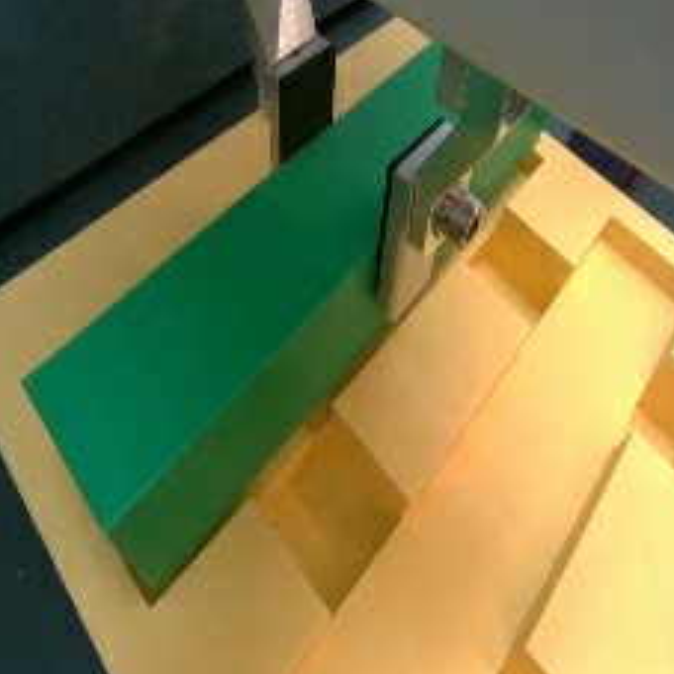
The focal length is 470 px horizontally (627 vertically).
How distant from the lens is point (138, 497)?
90 millimetres

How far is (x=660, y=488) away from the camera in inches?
5.84

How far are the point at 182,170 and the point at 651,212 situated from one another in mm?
265

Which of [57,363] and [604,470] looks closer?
[57,363]

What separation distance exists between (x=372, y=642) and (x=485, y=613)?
3.4cm

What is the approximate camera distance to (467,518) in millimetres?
147

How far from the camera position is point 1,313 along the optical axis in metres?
0.15

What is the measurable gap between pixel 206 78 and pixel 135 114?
0.05m

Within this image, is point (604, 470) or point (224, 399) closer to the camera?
point (224, 399)

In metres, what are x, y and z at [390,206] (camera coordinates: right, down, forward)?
(0.013, -0.023, 0.111)

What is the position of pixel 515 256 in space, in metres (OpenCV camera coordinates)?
(0.076, -0.026, 0.200)

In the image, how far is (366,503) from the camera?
0.16m

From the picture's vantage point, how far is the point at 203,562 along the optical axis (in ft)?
0.40

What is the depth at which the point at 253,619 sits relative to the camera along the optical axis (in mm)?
119

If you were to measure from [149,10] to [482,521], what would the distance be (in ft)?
0.84

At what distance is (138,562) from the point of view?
0.10m

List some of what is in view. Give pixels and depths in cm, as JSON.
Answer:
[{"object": "board", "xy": [586, 512], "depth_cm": 14.8}, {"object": "green bar", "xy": [215, 363], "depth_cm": 10.4}]

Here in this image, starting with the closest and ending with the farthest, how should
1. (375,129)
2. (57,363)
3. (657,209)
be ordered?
1. (57,363)
2. (375,129)
3. (657,209)
